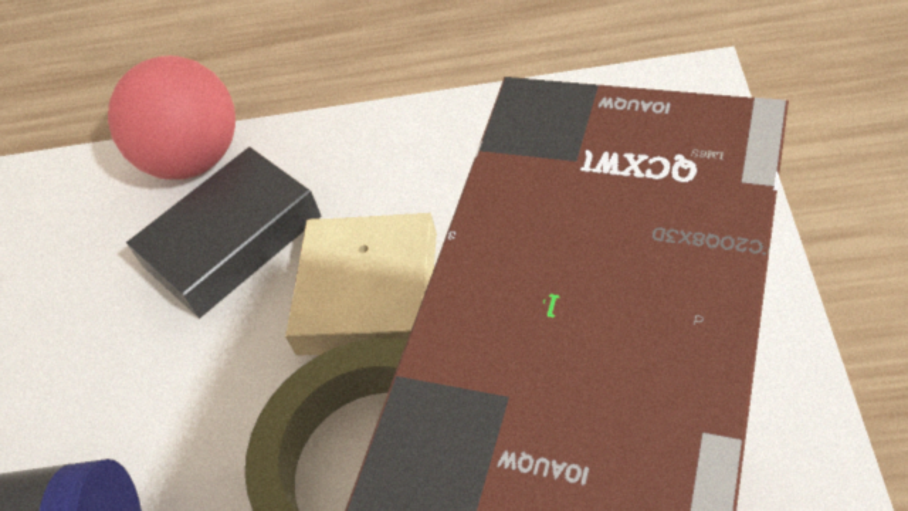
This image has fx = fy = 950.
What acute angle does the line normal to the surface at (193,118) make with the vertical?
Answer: around 62°
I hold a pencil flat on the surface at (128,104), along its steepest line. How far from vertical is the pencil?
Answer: around 55°
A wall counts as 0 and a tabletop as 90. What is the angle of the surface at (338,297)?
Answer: around 90°
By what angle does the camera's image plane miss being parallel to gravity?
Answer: around 52°
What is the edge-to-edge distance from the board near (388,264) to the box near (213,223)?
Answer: around 9 mm
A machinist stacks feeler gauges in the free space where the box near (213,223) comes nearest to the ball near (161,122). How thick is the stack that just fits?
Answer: around 9 mm
